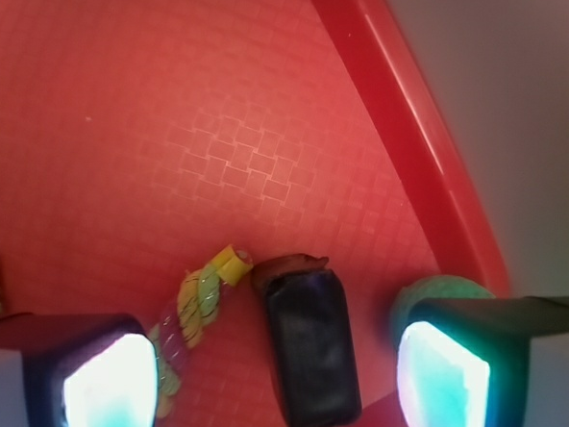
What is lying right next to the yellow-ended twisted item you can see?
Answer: A dark, blocky object with a reddish-brown end is lying next to it.
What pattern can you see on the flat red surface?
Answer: It has a woven, basket-like pattern.
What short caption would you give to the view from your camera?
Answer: Small items on a red tray
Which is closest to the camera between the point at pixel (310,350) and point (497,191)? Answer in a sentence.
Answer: Of the point at pixel (310,350) and point (497,191), the camera is closer to the point at pixel (310,350).
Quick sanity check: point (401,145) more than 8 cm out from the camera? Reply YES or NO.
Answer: YES
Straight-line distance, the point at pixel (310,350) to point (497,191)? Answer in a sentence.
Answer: The direct distance between the point at pixel (310,350) and point (497,191) works out to 11.6 cm.
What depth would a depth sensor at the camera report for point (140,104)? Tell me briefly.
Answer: The distance between the lens and point (140,104) is 12.0 cm.
